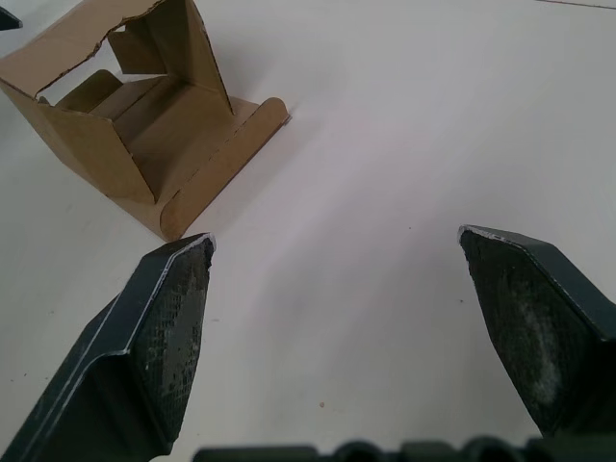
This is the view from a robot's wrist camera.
The spot at column 121, row 214 is at a depth of 20.9 centimetres.
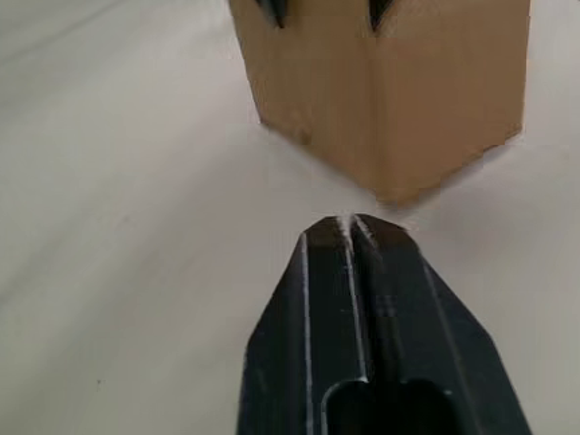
The spot at column 293, row 87 is at a depth of 20.5 centimetres.
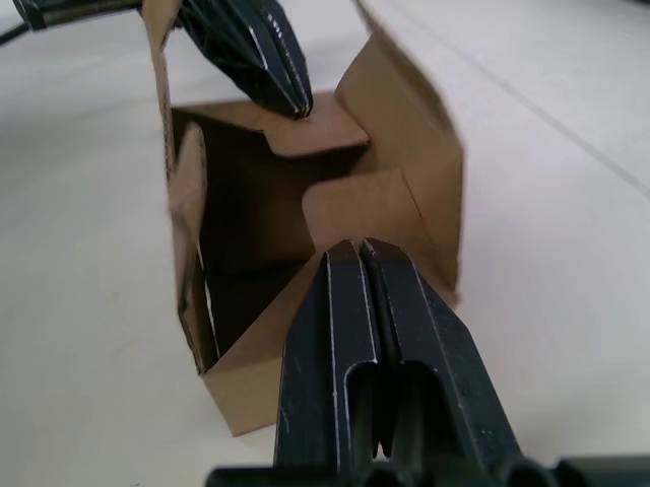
The spot at column 301, row 333 is at a depth of 6.3 centimetres.
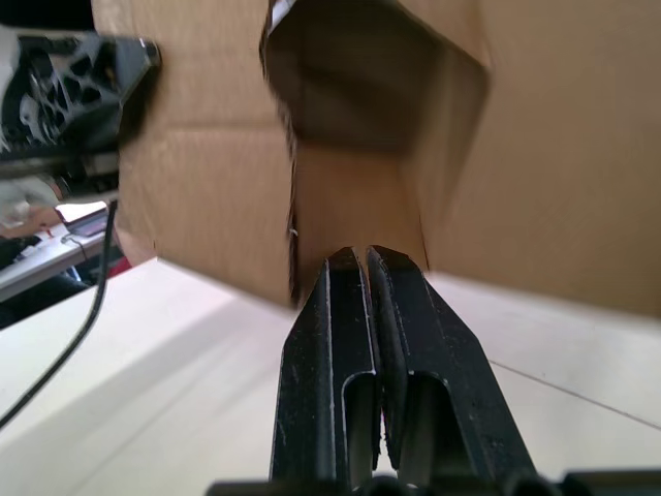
The spot at column 119, row 23 is at a depth of 10.5 centimetres.
